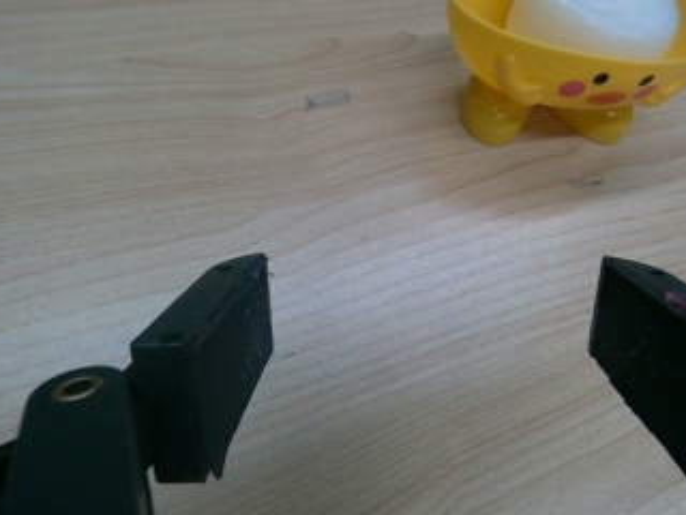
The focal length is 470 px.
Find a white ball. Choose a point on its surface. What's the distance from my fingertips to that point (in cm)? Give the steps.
Where the fingertips would meet: at (425, 288), depth: about 11.4 cm
White ball: at (624, 28), depth: about 17.4 cm
Forward = object depth - fingertip depth = 17.4 - 11.4 = 6.0 cm
Right of the fingertips: about 8.0 cm
Down from the fingertips: about -9.4 cm
Distance = sqrt(forward^2 + right^2 + down^2) = sqrt(6.0^2 + 8.0^2 + (-9.4)^2) = 13.7 cm
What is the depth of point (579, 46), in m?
0.176
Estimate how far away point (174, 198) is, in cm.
17.3
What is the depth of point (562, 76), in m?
0.177
